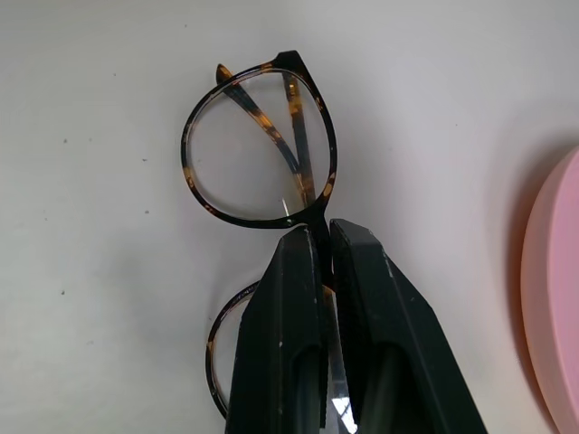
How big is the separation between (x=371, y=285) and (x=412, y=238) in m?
0.087

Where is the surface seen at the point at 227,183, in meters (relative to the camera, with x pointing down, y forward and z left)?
(-0.011, 0.116, 0.019)

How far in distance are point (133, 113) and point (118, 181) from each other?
0.071 feet

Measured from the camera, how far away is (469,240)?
0.164 meters

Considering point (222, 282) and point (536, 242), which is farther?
point (536, 242)

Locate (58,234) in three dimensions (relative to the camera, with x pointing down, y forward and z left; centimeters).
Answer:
(0.5, 9.5, 6.1)

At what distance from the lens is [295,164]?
0.124m

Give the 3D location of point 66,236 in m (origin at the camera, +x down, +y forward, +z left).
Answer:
(0.005, 0.095, 0.059)

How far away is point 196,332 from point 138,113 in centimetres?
6.8

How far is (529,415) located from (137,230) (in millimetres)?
185

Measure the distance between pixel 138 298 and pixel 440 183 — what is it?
0.437ft

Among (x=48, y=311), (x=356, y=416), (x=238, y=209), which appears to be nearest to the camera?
(x=356, y=416)

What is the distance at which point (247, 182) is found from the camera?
11.8 centimetres

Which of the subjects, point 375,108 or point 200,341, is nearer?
point 200,341

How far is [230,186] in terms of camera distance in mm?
116

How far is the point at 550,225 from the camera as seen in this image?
0.158 m

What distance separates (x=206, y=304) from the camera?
0.107 m

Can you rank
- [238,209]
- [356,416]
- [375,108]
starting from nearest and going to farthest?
[356,416] < [238,209] < [375,108]

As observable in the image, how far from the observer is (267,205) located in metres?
0.119

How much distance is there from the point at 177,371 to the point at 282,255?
52 mm

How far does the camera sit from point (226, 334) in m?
0.108

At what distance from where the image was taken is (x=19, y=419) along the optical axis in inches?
3.33
